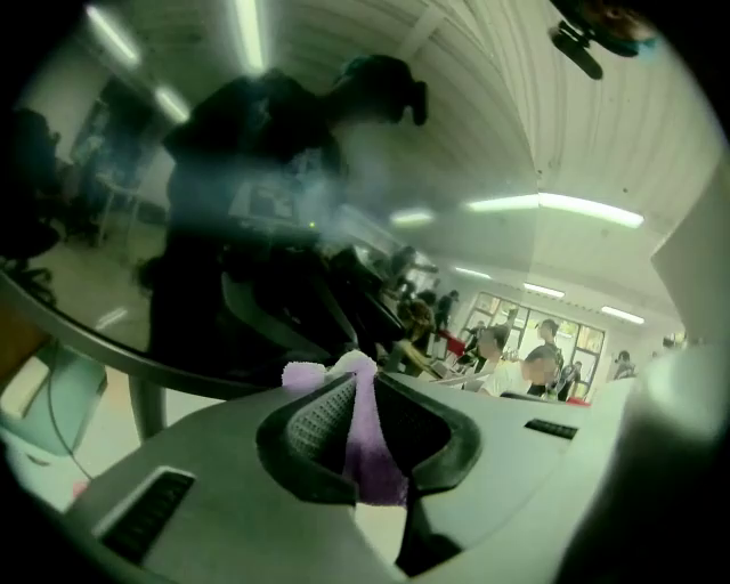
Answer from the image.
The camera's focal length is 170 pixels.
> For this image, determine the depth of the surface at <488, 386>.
0.913 m
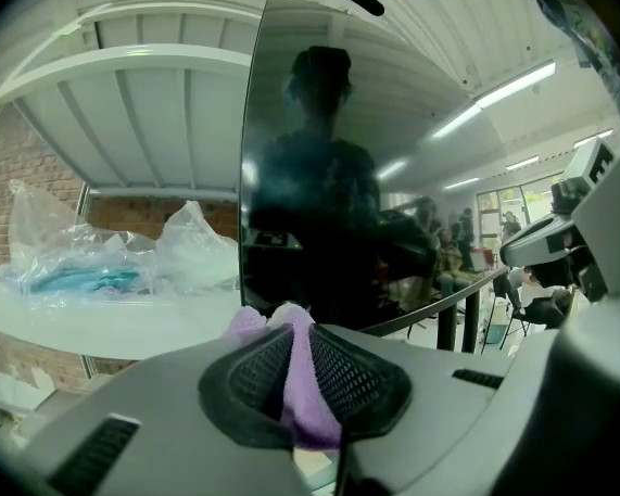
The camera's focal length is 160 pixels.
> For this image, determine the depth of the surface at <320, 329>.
0.098 m
